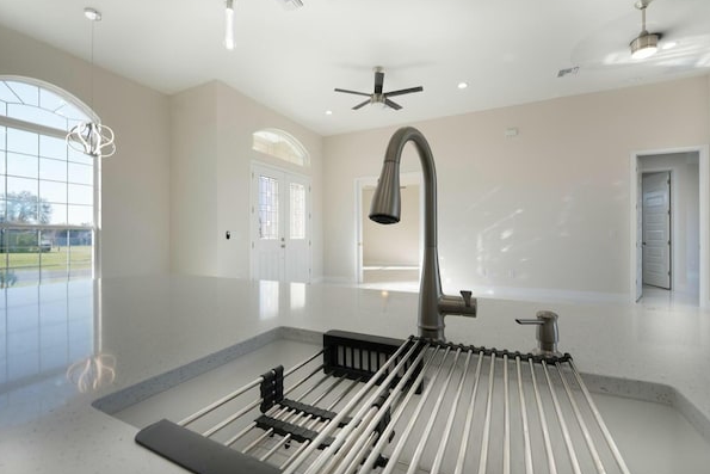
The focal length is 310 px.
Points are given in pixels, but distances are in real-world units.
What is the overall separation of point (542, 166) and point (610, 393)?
5.60m

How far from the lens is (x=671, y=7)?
2904mm

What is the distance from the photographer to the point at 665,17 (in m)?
3.02

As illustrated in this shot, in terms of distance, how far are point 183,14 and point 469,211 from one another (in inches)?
194

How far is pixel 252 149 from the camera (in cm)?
497

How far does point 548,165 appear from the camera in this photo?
5.18 m

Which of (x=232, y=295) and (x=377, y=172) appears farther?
(x=377, y=172)

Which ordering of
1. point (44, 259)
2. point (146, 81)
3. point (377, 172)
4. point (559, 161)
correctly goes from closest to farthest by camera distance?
point (44, 259) < point (146, 81) < point (559, 161) < point (377, 172)

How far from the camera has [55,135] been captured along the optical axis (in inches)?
141

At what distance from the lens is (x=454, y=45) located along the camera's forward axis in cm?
358

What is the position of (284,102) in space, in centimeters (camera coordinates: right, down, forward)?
(-117, -223, 510)

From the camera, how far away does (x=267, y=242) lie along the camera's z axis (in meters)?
5.35

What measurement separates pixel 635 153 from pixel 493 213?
2098 mm

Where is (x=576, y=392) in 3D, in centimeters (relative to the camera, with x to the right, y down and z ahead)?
(38, 26, 53)

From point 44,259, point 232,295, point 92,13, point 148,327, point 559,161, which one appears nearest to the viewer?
point 148,327

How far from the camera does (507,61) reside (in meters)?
3.95

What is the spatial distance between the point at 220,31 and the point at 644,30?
4397mm

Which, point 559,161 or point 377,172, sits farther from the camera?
point 377,172

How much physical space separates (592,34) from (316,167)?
480 centimetres

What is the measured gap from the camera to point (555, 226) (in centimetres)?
512

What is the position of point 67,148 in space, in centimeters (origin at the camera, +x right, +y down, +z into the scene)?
(-346, -106, 368)

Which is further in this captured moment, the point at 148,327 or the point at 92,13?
the point at 92,13

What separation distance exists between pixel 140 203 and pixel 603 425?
5.20 m
